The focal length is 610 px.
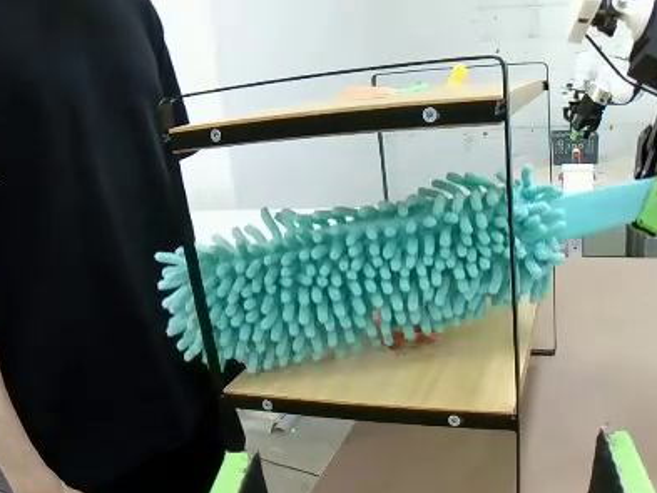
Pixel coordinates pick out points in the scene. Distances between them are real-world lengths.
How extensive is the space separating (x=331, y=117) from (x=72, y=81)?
0.391m

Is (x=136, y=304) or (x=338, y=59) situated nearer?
(x=136, y=304)

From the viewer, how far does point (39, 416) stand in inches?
23.05

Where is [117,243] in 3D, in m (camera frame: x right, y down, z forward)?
(-0.226, -0.005, 0.622)

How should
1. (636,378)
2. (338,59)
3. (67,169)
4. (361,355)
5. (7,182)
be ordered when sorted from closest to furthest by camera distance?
(361,355)
(7,182)
(67,169)
(636,378)
(338,59)

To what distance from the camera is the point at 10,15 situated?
53.3 centimetres

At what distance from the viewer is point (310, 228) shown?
1.330 feet

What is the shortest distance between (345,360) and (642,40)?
32.6cm

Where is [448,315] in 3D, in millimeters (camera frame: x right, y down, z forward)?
(79, 45, 392)

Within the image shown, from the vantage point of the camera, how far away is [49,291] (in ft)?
1.893

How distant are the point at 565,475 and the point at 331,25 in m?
2.747

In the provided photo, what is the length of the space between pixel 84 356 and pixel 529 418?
0.478 m

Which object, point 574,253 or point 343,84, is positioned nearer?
point 574,253

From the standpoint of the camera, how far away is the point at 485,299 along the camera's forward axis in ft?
1.275

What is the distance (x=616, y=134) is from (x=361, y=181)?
1.493 meters

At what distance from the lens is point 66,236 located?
1.918ft

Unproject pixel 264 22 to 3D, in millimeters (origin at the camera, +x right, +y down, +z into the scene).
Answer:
(-261, -884, 2277)

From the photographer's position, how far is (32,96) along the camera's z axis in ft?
1.783

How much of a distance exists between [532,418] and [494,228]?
30.6cm

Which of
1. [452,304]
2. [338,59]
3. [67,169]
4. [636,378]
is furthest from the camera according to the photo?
[338,59]

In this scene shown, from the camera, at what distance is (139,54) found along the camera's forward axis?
686mm

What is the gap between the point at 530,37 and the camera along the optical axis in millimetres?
3279

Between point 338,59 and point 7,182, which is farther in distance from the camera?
point 338,59
